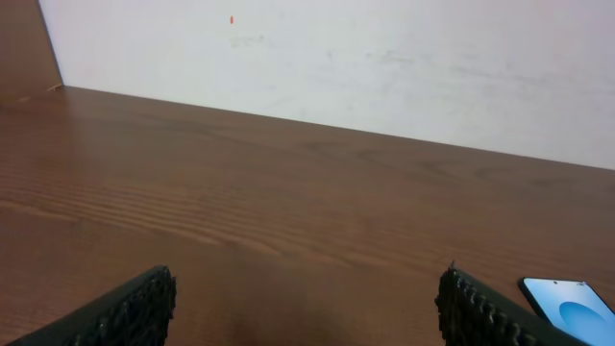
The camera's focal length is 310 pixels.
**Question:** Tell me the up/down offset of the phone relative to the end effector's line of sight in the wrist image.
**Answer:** Down 17.5 cm

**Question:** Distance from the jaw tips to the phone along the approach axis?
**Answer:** 14.7 cm

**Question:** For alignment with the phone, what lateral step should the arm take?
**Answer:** Right 25.1 cm

